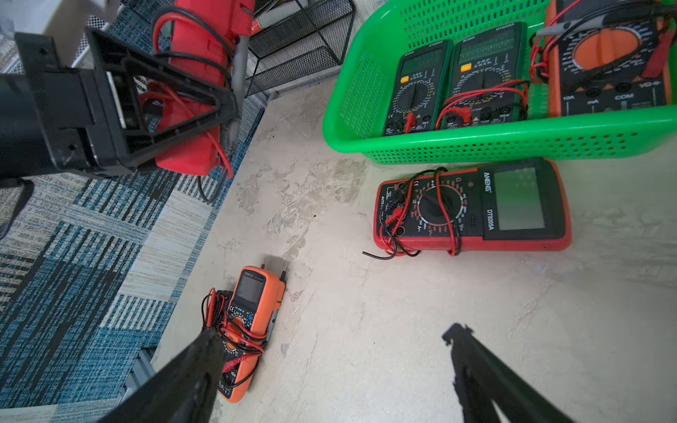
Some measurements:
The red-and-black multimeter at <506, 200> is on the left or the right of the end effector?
right
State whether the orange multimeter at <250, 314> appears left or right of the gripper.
left
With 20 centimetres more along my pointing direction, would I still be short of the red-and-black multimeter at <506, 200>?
Nope
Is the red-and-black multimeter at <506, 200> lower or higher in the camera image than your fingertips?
Higher
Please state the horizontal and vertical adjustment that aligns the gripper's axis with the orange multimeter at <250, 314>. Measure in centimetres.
left: 13.0, down: 20.9
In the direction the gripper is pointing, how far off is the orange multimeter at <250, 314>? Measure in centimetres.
19.5
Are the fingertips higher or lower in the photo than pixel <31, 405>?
Higher
